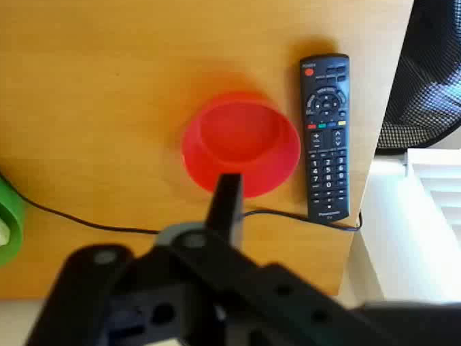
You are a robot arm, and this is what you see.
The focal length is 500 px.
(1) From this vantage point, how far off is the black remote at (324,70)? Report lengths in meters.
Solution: Looks like 0.489 meters.
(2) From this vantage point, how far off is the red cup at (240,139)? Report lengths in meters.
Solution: Looks like 0.546 meters.
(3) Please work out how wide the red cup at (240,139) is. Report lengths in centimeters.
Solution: About 11.5 centimeters, judging by the image.
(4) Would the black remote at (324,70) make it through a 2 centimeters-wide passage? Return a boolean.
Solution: false
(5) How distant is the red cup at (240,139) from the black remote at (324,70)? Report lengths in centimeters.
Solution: That's roughly 12.5 centimeters.
